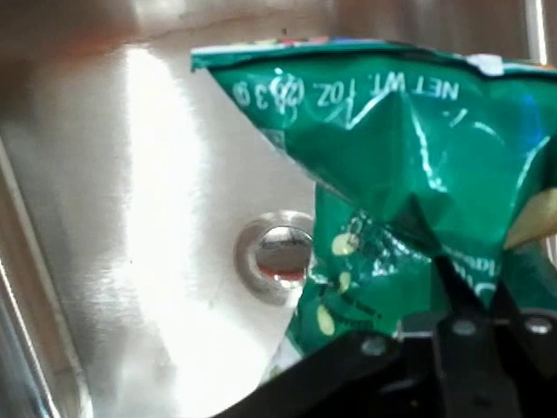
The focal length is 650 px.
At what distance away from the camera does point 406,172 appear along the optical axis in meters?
0.14

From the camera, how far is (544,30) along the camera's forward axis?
0.33m

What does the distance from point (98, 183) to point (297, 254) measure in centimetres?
13.3

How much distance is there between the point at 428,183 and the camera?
13.8 cm

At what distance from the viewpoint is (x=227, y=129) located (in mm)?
397

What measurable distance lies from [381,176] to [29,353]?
0.38 m

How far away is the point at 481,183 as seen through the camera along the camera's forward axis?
0.444ft

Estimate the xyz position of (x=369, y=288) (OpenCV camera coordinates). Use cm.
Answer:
(2.3, 2.0, 16.1)

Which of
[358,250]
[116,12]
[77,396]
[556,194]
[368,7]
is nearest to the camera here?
[556,194]

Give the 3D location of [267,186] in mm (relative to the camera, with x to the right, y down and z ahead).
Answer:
(-6, -14, 402)

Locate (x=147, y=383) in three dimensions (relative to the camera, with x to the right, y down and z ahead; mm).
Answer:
(-90, 122, 463)

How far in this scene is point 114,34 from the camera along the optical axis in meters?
0.39

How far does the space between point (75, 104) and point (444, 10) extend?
0.738 ft

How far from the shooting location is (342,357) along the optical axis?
0.11m

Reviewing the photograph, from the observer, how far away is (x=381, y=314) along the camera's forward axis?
0.16 metres

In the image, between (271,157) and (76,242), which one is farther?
(76,242)

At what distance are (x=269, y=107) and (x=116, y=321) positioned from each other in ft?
1.12

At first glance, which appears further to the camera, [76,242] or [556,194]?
[76,242]

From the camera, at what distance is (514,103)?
135mm

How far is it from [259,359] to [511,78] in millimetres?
336

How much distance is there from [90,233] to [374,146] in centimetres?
32.8

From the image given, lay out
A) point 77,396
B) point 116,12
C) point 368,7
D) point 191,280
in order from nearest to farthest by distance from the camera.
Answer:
1. point 368,7
2. point 116,12
3. point 191,280
4. point 77,396

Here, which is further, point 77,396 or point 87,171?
point 77,396
